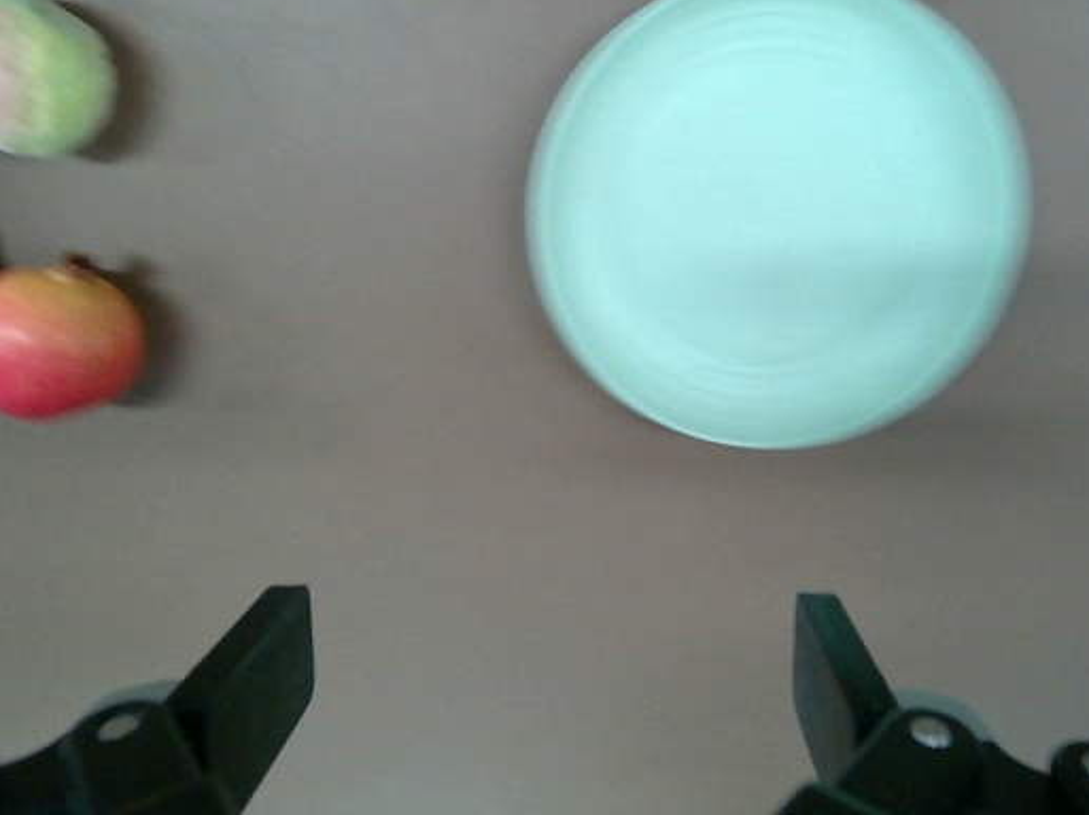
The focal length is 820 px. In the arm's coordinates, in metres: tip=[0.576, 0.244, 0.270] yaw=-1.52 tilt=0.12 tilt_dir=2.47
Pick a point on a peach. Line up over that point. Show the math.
Peach: pixel (15, 64)
Going straight down, the gripper lands at: (627, 323)
Gap right in the image ≈ -0.264 m
Gap up in the image ≈ 0.128 m
Image right, in the arm's axes = (cos(yaw), sin(yaw)) = (cos(-1.52), sin(-1.52)) = (0.051, -0.999)
Image up, in the arm's axes = (-sin(yaw), cos(yaw)) = (0.999, 0.051)
Move = gap right × image right + gap up × image up = -0.264 × (0.051, -0.999) + 0.128 × (0.999, 0.051) = (0.114, 0.270) m
Goal = tip + move = (0.576, 0.244) + (0.114, 0.270) = (0.690, 0.514) m
Distance to move = √(0.114² + 0.270²) = 0.293 m
Lined up before the move (within 0.02 m)? 0.293 ≥ 0.02, so no
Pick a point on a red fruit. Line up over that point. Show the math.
Red fruit: pixel (45, 340)
Going straight down, the gripper lands at: (627, 323)
Gap right in the image ≈ -0.271 m
Gap up in the image ≈ 0.003 m
Image right, in the arm's axes = (cos(yaw), sin(yaw)) = (cos(-1.52), sin(-1.52)) = (0.051, -0.999)
Image up, in the arm's axes = (-sin(yaw), cos(yaw)) = (0.999, 0.051)
Move = gap right × image right + gap up × image up = -0.271 × (0.051, -0.999) + 0.003 × (0.999, 0.051) = (-0.011, 0.271) m
Goal = tip + move = (0.576, 0.244) + (-0.011, 0.271) = (0.565, 0.515) m
Distance to move = √((-0.011)² + 0.271²) = 0.271 m
Lined up before the move (within 0.02 m)? 0.271 ≥ 0.02, so no
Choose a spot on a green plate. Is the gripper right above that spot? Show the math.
Green plate: pixel (780, 209)
Going straight down, the gripper lands at: (627, 323)
Gap right in the image ≈ 0.076 m
Gap up in the image ≈ 0.057 m
Image right, in the arm's axes = (cos(yaw), sin(yaw)) = (cos(-1.52), sin(-1.52)) = (0.051, -0.999)
Image up, in the arm's axes = (-sin(yaw), cos(yaw)) = (0.999, 0.051)
Move = gap right × image right + gap up × image up = 0.076 × (0.051, -0.999) + 0.057 × (0.999, 0.051) = (0.061, -0.073) m
Goal = tip + move = (0.576, 0.244) + (0.061, -0.073) = (0.637, 0.171) m
Distance to move = √(0.061² + (-0.073)²) = 0.095 m
Lined up (within 0.02 m)? 0.095 ≥ 0.02, so no
